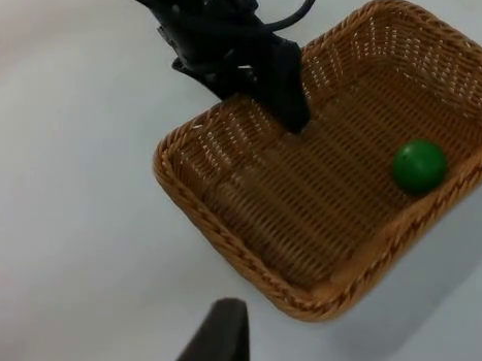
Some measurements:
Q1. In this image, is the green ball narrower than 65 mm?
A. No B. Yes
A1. B.

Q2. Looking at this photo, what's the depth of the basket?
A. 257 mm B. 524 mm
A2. B.

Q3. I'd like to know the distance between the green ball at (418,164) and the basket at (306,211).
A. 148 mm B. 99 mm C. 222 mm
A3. B.

